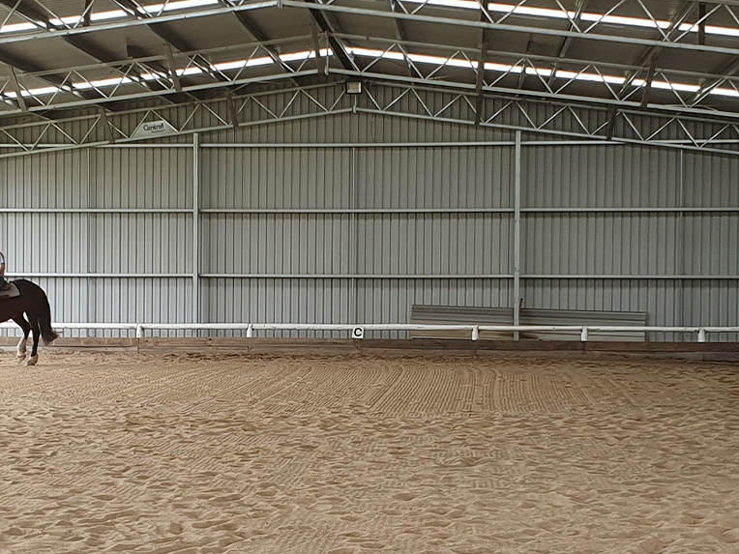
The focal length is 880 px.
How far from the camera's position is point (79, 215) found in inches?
863

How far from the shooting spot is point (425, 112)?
2155cm

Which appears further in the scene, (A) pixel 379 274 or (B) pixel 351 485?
(A) pixel 379 274

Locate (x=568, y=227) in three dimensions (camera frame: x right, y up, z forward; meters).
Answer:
(4.74, 1.17, 21.09)

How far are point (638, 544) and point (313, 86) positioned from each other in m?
17.8

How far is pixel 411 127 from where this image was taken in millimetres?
21581

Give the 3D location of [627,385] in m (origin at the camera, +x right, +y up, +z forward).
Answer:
(3.79, -1.60, 12.97)

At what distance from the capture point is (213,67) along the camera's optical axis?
19.8 meters

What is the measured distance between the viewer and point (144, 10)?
50.7 feet

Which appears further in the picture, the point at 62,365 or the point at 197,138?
the point at 197,138

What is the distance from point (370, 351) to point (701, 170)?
914 centimetres

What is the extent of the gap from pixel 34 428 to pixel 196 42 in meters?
11.1

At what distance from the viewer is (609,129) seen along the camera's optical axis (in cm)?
2032

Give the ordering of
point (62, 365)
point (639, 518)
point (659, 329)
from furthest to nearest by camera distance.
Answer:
point (659, 329)
point (62, 365)
point (639, 518)

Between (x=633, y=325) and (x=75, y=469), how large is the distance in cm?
1608

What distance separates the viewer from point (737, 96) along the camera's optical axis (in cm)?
1854

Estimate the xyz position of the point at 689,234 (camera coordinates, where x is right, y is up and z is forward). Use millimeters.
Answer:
(7512, 995, 20821)

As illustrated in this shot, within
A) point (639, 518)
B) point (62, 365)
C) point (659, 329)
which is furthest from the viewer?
point (659, 329)

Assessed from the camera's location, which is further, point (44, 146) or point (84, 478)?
point (44, 146)

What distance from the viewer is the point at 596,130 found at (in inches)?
829

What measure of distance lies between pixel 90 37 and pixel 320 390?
29.3 ft

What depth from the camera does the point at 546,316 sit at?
69.3ft

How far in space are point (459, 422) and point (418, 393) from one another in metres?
2.37
